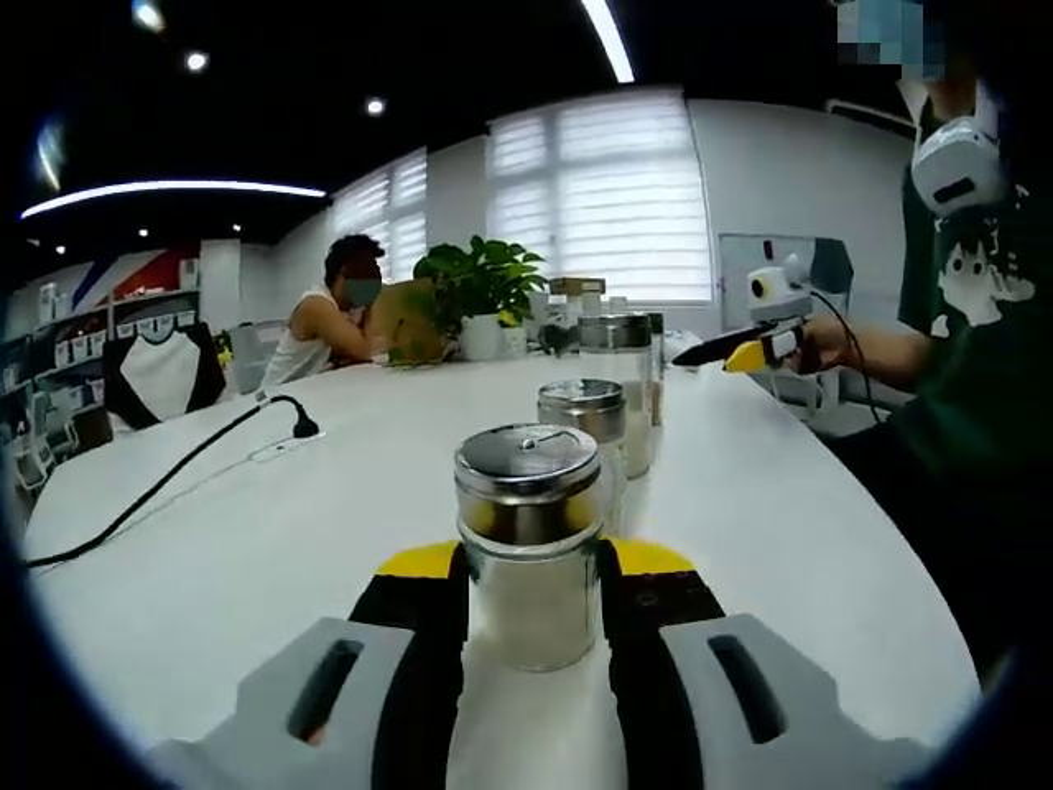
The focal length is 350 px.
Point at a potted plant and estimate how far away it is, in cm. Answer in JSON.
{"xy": [484, 280], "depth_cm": 87.3}
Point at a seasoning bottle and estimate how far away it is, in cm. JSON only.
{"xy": [586, 404], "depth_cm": 15.4}
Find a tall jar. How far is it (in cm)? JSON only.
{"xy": [528, 492], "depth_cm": 8.8}
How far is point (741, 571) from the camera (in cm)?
13.9
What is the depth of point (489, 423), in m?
0.410
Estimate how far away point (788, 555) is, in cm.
13.8
